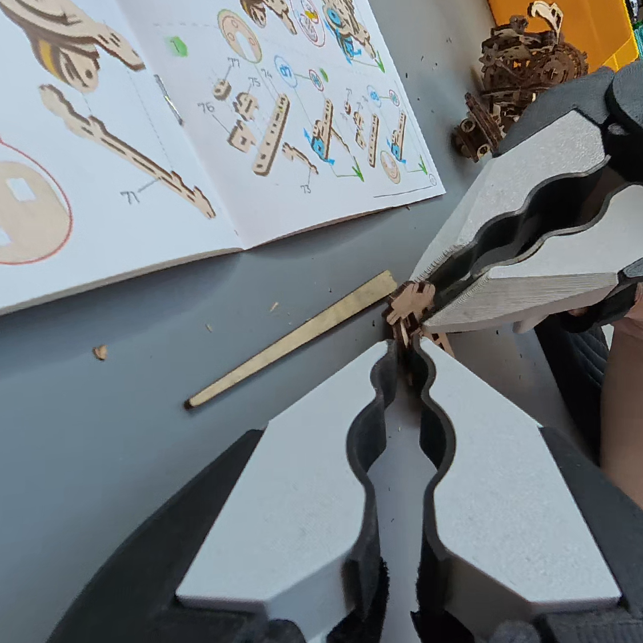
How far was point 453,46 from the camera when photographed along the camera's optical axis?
338mm

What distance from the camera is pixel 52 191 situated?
10.0 cm

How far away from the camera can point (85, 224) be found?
0.101 m

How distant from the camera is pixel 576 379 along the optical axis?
0.310 meters

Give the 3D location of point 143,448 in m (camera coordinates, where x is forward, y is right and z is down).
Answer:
(0.105, -0.037, 0.028)

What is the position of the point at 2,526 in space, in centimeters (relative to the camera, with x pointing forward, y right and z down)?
(8.5, -5.2, 3.6)

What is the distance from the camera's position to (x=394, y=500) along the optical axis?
0.153m

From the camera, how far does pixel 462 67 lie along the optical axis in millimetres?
344

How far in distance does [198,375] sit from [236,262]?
0.120 ft

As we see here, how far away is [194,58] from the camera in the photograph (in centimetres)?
14.7

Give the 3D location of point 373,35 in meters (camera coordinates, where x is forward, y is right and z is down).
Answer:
(0.248, 0.029, -0.138)

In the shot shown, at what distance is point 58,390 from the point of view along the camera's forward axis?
0.099 metres

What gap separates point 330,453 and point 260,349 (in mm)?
54

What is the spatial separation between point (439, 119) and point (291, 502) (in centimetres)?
26.4

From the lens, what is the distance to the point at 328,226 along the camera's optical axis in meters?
0.175
